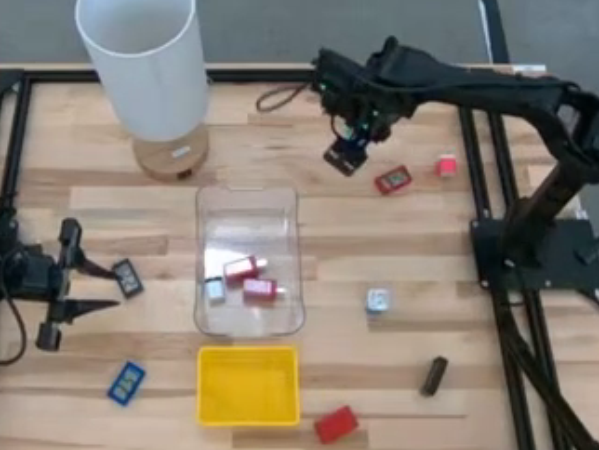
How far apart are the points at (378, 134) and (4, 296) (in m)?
0.599
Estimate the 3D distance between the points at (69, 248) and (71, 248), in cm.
0.3
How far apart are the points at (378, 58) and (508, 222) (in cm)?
32.3
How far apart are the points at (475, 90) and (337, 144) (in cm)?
26.0
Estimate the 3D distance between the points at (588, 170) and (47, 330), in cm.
69.8
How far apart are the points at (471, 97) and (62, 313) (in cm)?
59.6
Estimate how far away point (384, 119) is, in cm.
86.7
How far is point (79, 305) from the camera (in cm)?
81.0
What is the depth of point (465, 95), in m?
0.732
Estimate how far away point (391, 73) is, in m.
0.772
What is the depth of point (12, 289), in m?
0.801
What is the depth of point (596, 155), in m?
0.677
